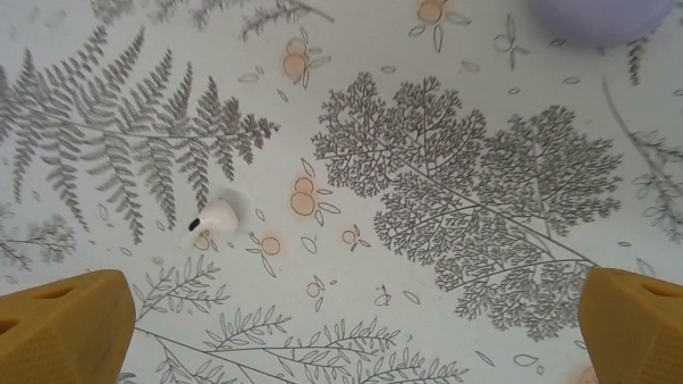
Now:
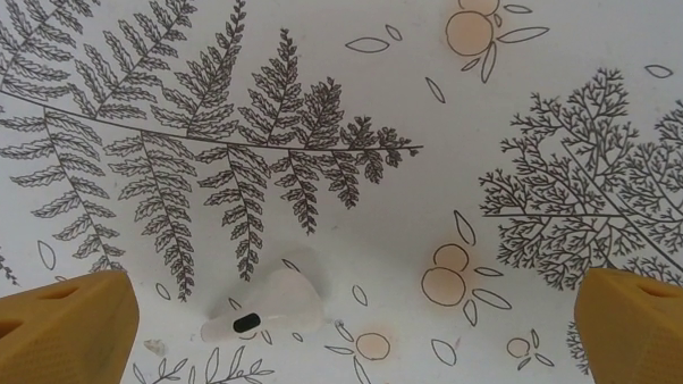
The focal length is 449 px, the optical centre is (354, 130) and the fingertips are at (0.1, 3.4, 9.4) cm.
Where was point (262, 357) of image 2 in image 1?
[213, 260]
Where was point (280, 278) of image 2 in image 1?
[218, 209]
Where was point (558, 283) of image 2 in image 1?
[362, 193]
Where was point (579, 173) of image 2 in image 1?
[360, 128]
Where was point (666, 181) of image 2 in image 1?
[406, 126]
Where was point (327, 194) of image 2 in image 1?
[237, 158]
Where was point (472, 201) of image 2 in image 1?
[309, 152]
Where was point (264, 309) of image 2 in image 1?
[211, 227]
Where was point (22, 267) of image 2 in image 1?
[91, 220]
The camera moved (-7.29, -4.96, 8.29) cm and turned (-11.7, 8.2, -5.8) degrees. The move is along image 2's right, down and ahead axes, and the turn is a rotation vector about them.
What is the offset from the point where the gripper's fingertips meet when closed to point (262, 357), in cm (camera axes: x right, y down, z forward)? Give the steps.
Match in image 1: (213, 260)
Lens distortion: small
Without the rotation = (213, 260) rotated by (11.7, -8.2, 5.8) degrees = (137, 151)
Disparity in y = 151 − 357 = -206 px
Pixels from centre = 151 − 130 = 21 px
Depth = (focal length × move down − pixels from centre × move ahead) / disparity = (449 × (-4.96) − 21 × 8.29) / (-206) = (-2227.04 − 174.09) / (-206) = -2401.13 / (-206) = 11.7 cm
Right of the camera = (x − centre x) × depth / focal length = (262 − 354) × 11.7 / 449 = -2.4 cm
Down from the camera = (y − centre y) × depth / focal length = (357 − 130) × 11.7 / 449 = 5.9 cm
Offset = (right, down, depth) − fingertips = (-2.4, 5.9, 11.7) − (0.1, 3.4, 9.4) = (-2.5, 2.5, 2.3) cm
Between the fingers? no
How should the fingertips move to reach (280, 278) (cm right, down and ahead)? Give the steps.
Match in image 1: (218, 209)
Lens distortion: small
Without the rotation = (218, 209) rotated by (11.7, -8.2, 5.8) degrees = (143, 100)
Disparity in y = 100 − 278 = -178 px
Pixels from centre = 100 − 130 = -30 px
Depth = (focal length × move down − pixels from centre × move ahead) / disparity = (449 × (-4.96) − (-30) × 8.29) / (-178) = (-2227.04 − (-248.7)) / (-178) = -1978.34 / (-178) = 11.1 cm
Right of the camera = (x − centre x) × depth / focal length = (280 − 354) × 11.1 / 449 = -1.8 cm
Down from the camera = (y − centre y) × depth / focal length = (278 − 130) × 11.1 / 449 = 3.7 cm
Offset = (right, down, depth) − fingertips = (-1.8, 3.7, 11.1) − (0.1, 3.4, 9.4) = (-1.9, 0.3, 1.7) cm
Between the fingers? maybe
